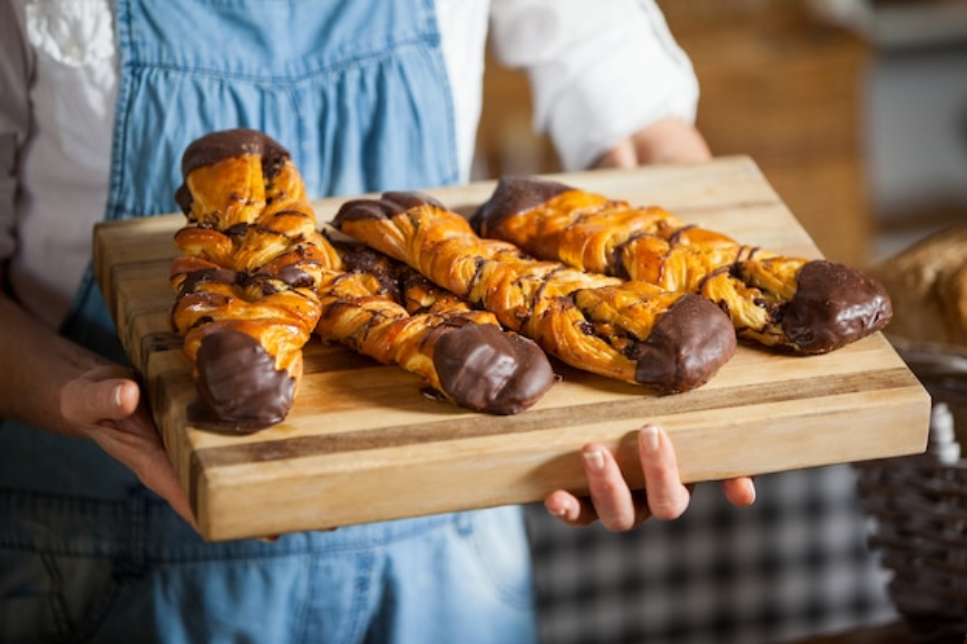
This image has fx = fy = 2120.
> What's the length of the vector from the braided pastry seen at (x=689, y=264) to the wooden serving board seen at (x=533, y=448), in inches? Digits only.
5.4
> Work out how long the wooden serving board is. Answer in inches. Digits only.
12.3
